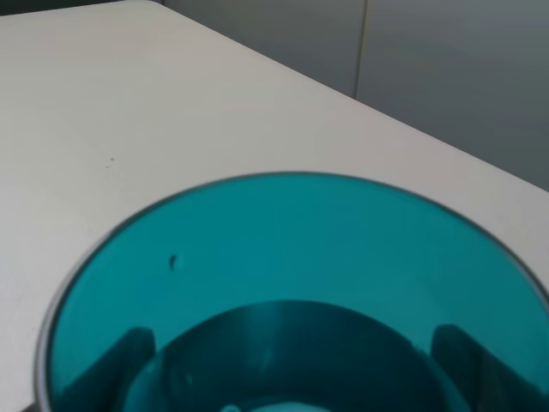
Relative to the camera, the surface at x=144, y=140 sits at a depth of 11.5 inches.
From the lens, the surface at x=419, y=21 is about 15.8 inches away.
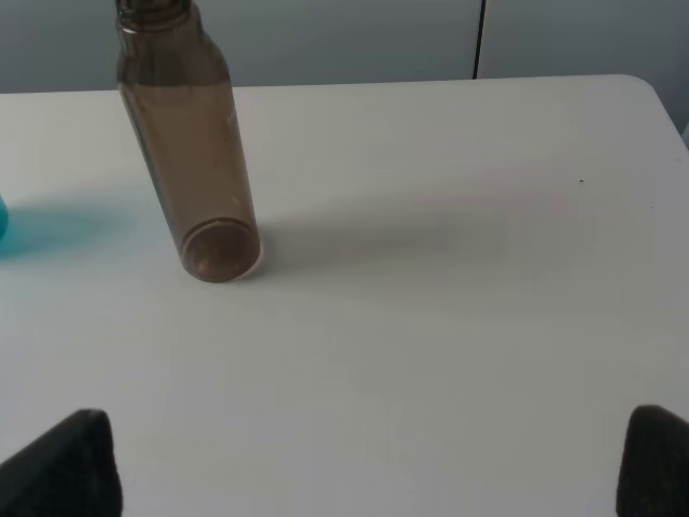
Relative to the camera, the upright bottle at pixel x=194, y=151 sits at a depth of 15.2 inches.
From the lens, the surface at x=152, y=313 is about 18.4 inches away.
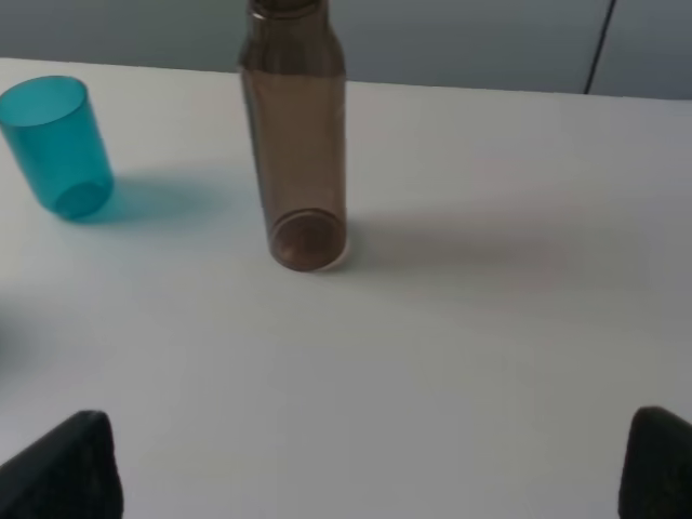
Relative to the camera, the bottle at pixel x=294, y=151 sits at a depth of 15.8 inches.
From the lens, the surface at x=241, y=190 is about 21.8 inches away.
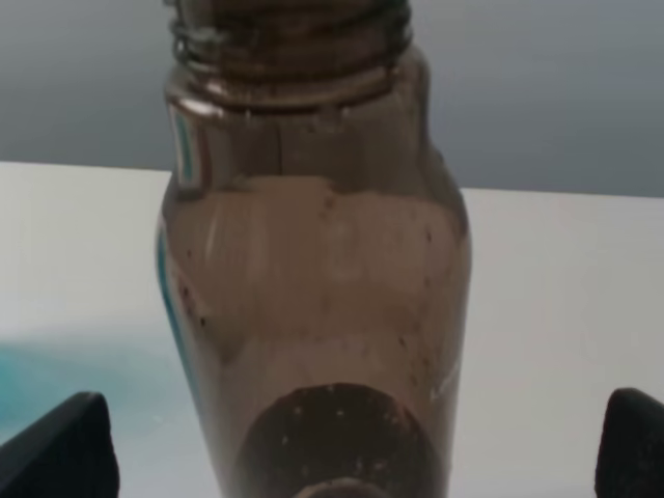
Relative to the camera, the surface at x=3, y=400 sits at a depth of 11.8 inches.
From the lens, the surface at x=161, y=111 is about 23.3 inches away.
